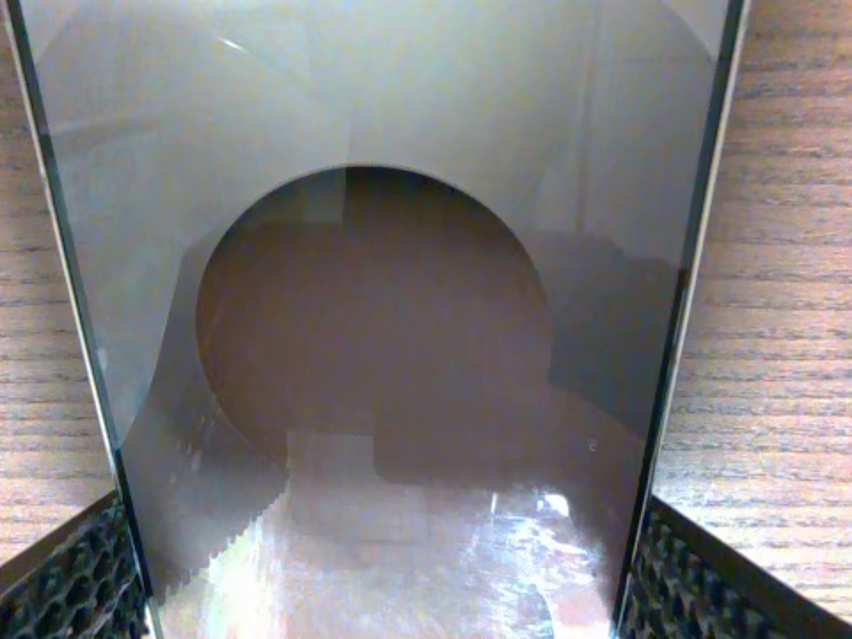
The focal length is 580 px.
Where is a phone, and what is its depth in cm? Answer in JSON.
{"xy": [380, 189], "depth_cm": 6.7}
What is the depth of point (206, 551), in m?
0.085
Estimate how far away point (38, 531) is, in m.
0.098
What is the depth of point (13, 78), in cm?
7.0
